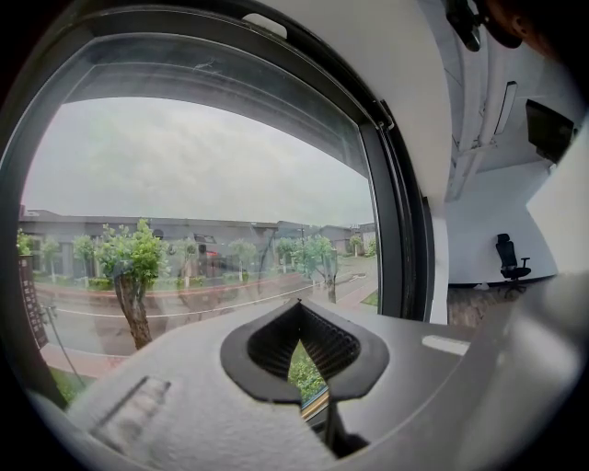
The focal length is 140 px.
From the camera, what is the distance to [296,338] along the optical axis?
0.094 meters

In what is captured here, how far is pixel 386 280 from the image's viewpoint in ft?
1.071

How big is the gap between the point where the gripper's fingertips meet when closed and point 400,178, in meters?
0.394

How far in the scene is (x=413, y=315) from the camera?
0.279 metres

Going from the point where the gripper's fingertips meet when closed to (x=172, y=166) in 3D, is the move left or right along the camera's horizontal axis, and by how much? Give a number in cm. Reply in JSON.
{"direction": "left", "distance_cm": 15.8}

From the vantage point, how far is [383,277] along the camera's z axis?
334 mm

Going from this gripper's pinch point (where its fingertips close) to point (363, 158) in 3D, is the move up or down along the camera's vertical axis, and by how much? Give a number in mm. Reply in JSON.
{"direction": "up", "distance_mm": 279}

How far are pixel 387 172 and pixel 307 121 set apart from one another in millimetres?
254

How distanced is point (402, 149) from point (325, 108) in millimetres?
257

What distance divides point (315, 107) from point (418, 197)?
1.163 feet

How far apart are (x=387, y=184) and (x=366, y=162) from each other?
10.0cm

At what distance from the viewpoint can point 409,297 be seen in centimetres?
28.4

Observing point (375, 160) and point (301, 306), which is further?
point (375, 160)

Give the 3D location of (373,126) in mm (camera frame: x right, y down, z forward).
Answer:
(246, -339, 344)

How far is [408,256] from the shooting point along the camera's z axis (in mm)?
295

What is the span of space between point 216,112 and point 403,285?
525mm

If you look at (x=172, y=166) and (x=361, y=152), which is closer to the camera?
(x=172, y=166)

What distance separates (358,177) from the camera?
13.19 inches

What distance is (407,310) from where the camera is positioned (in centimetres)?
28.1

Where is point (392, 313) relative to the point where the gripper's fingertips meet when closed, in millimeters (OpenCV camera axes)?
(257, 168, 194)

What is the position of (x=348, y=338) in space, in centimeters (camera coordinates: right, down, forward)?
(2.6, 5.3, 5.7)

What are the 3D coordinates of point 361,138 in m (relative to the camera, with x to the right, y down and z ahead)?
(0.215, -0.311, 0.381)

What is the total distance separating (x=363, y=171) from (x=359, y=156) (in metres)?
0.048

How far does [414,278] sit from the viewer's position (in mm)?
287
